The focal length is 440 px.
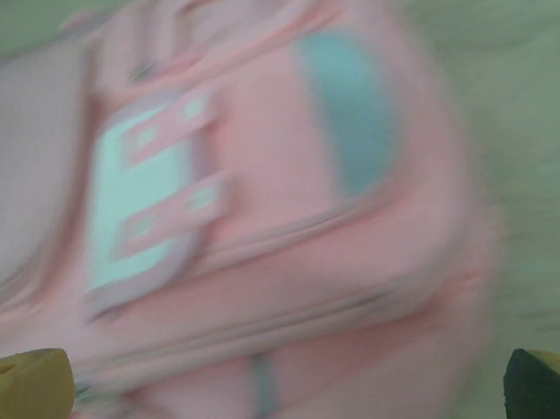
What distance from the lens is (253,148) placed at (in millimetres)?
214

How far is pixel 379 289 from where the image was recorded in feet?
0.587

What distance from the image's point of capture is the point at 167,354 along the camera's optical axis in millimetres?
190

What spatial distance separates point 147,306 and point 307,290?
69 mm

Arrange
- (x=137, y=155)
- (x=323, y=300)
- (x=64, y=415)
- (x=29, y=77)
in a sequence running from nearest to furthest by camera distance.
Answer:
(x=64, y=415) < (x=323, y=300) < (x=137, y=155) < (x=29, y=77)

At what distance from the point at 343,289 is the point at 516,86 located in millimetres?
227

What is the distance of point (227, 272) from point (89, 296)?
0.203 feet

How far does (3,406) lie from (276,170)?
0.483 feet

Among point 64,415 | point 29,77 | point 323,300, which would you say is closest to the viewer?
point 64,415

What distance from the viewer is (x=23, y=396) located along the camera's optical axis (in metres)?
0.079

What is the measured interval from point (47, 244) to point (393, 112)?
0.180m

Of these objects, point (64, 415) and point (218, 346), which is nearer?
point (64, 415)

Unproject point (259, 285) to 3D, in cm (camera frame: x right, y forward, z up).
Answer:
(-0.9, 19.0, -3.3)

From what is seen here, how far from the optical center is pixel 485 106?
12.04 inches

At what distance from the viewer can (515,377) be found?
8.9cm

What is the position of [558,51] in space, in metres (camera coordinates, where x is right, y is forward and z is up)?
(0.208, 0.321, 0.118)

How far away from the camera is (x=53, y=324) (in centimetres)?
19.0

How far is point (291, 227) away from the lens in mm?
189

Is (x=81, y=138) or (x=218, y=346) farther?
(x=81, y=138)

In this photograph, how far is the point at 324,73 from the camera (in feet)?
0.729

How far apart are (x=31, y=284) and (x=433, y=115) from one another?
0.208 meters

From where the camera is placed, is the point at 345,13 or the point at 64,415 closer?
the point at 64,415

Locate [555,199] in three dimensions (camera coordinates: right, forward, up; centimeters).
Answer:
(16.5, 25.7, 0.6)
